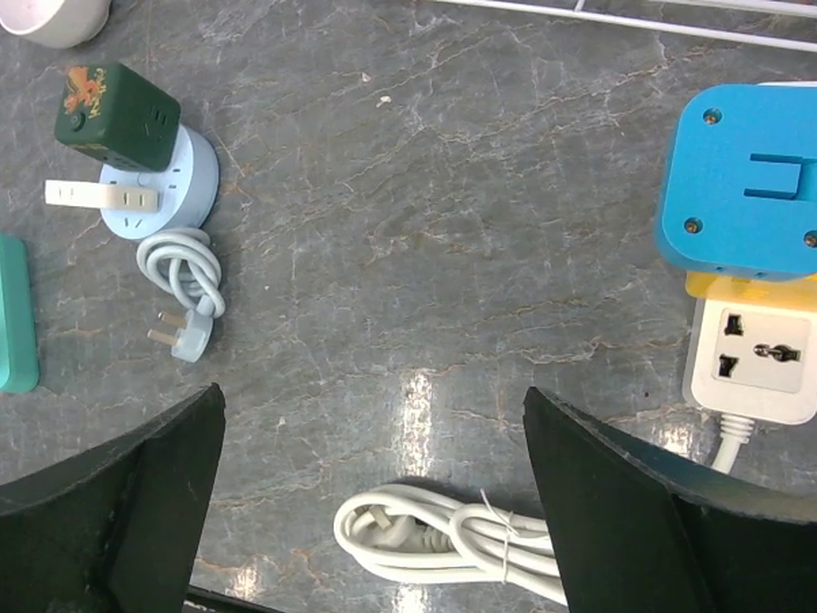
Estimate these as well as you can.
### If the screen darkens row by row starting at the bottom, which of the teal charger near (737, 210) or the white adapter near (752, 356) goes dark first?
(A) the teal charger
(B) the white adapter
(B)

### If you rotated this photo by 180 degrees, would the teal charger be the lower of the two, compared with the white adapter?
(A) yes
(B) no
(A)

### To nudge the teal charger with the gripper, which way should the gripper head, right or left, from the camera's view?
(A) left
(B) right
(B)

### Would cropping away the left half of this picture keep the white adapter in view?
(A) yes
(B) no
(A)

### If the wrist turned the camera away from the white adapter, would it be turning left or right?
(A) right
(B) left
(B)

